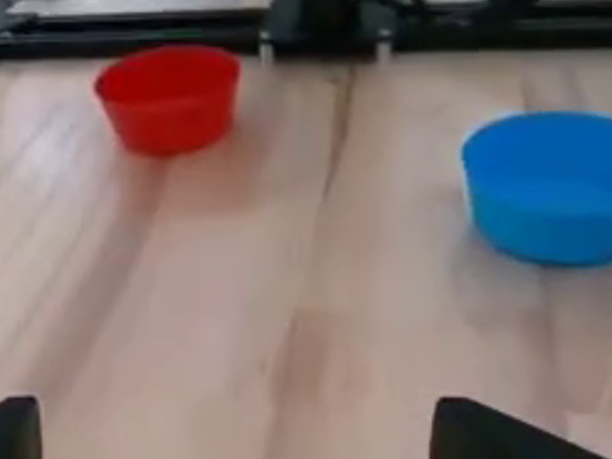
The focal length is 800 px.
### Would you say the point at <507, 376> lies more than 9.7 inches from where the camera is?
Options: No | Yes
Yes

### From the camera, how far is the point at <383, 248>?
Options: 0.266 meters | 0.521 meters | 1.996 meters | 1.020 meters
0.521 meters

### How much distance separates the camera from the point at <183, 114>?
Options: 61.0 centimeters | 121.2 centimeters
61.0 centimeters

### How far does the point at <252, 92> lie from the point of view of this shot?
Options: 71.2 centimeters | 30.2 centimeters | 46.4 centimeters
71.2 centimeters

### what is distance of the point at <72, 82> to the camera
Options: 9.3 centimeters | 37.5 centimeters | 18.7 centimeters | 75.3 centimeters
75.3 centimeters

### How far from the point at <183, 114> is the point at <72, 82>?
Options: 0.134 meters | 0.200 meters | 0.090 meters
0.200 meters

